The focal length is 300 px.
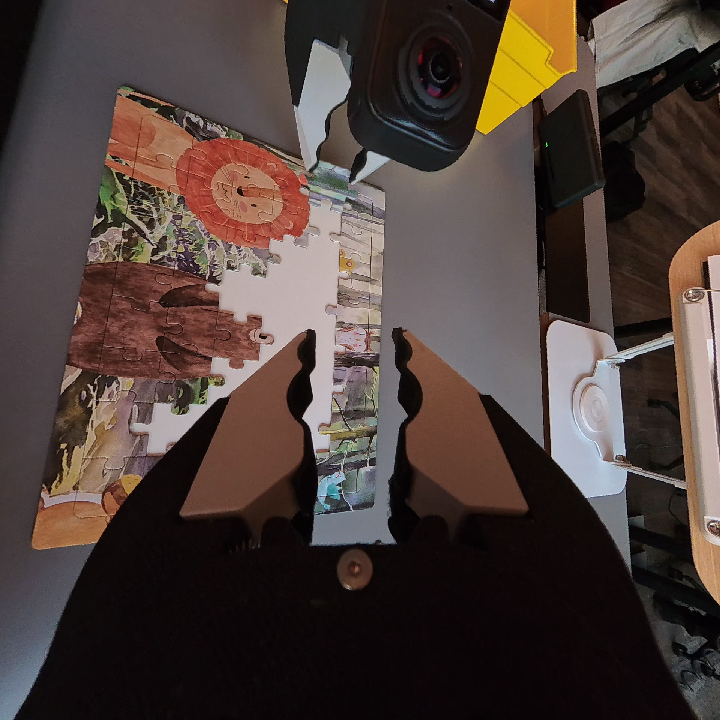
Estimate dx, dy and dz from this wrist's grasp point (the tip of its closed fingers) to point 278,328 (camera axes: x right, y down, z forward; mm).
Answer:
(-64, -12, 90)

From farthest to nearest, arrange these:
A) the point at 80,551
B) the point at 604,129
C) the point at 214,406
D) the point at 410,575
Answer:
the point at 604,129 > the point at 80,551 > the point at 214,406 > the point at 410,575

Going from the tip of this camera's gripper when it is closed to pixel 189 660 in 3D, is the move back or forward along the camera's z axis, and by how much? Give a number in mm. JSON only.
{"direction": "back", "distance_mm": 112}

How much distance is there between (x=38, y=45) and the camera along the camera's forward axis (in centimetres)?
19.5

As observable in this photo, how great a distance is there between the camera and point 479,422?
84 millimetres

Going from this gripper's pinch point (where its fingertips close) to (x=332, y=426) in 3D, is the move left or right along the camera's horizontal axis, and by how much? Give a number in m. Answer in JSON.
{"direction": "left", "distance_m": 0.021}

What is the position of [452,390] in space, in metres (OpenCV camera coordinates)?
(0.029, 0.010, 0.095)

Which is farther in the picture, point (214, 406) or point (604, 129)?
point (604, 129)

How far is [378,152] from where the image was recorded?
113mm

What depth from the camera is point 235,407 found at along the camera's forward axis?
0.089 m

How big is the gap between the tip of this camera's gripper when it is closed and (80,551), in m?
0.206

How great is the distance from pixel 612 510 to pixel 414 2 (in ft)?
1.828

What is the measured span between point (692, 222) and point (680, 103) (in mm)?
1181

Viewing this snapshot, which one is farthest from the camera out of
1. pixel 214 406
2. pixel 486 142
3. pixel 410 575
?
pixel 486 142

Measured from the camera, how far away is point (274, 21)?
272 mm

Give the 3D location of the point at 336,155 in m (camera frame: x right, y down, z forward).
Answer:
(-0.022, -0.192, 0.285)

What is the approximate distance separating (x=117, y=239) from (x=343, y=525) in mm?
266

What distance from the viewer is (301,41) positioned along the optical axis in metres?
0.153

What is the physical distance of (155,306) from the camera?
8.13 inches

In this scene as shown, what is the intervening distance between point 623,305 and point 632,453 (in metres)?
0.931

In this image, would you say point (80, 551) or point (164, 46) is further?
point (164, 46)

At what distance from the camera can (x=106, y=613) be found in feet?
0.159

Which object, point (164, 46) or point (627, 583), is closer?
point (627, 583)

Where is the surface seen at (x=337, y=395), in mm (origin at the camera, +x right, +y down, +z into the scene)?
(-19, 31, 257)

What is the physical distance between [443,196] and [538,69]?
139 millimetres

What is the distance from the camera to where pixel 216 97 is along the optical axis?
9.52 inches

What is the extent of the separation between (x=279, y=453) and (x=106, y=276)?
0.204m
